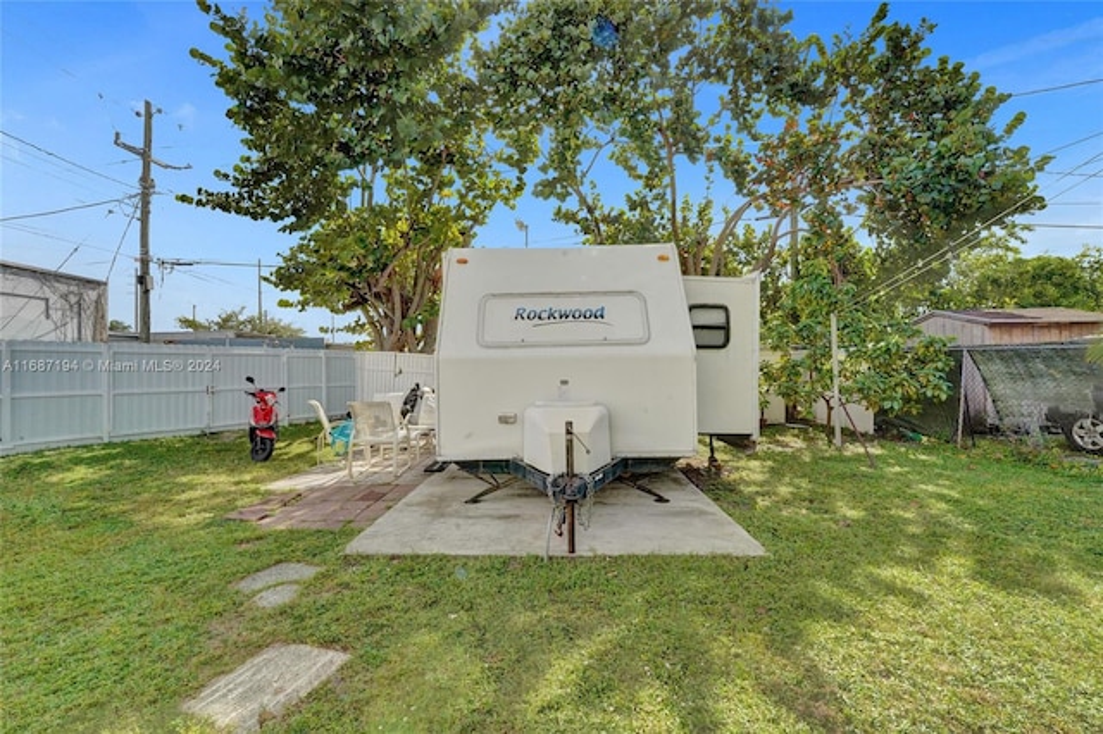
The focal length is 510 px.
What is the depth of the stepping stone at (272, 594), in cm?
322.3
